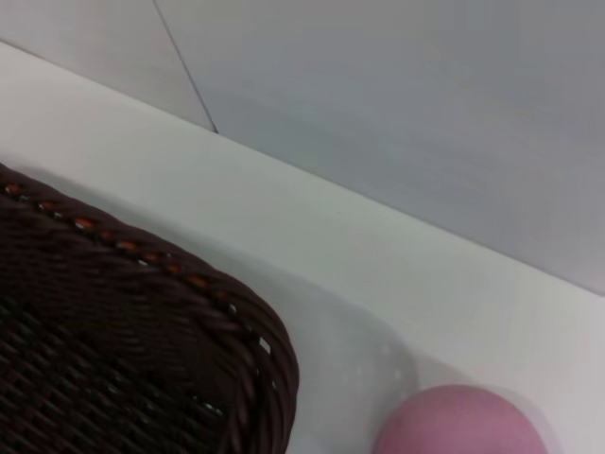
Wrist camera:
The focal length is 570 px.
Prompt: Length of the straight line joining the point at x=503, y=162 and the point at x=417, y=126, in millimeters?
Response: 37 mm.

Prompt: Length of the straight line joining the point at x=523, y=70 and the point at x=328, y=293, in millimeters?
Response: 168 mm.

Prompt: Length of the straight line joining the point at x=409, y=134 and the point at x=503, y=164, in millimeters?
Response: 41 mm.

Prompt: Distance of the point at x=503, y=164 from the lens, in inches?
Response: 9.1 in.

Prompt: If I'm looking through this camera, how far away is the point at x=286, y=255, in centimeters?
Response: 33.0 cm.

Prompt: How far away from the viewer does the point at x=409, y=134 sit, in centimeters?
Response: 24.7 cm.

